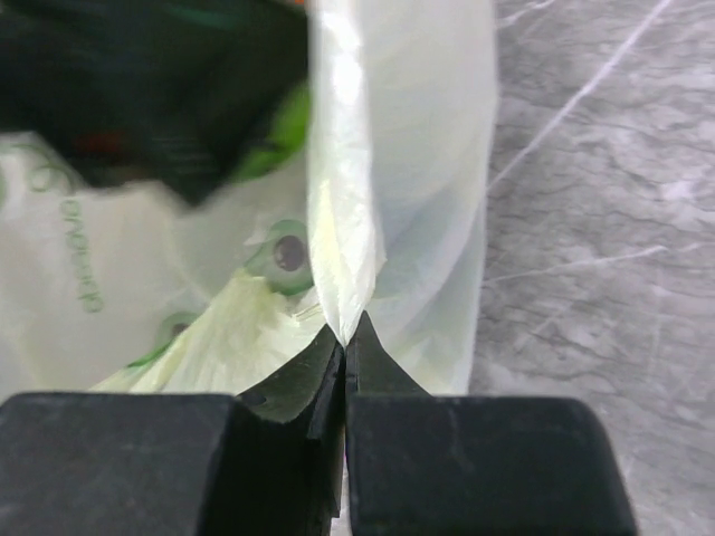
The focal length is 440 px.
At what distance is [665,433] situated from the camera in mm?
214

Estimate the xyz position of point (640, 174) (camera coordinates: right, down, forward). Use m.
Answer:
(0.140, -0.046, 0.222)

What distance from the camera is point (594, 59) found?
0.231m

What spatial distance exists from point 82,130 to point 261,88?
5.1 centimetres

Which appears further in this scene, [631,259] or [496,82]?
[496,82]

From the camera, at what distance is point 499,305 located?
0.793 feet

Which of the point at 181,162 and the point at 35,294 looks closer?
the point at 181,162

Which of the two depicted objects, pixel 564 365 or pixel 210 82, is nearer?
pixel 210 82

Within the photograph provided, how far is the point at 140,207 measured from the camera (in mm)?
275

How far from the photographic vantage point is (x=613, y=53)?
22.8 centimetres

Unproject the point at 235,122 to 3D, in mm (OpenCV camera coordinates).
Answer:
(-39, -43, 131)

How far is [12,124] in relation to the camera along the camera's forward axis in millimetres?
107

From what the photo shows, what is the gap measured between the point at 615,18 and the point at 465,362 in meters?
0.200

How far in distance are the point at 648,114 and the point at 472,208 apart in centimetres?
9.9

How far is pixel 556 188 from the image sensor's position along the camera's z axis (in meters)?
0.235

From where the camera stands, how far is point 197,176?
12.1 cm

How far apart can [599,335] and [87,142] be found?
234 mm
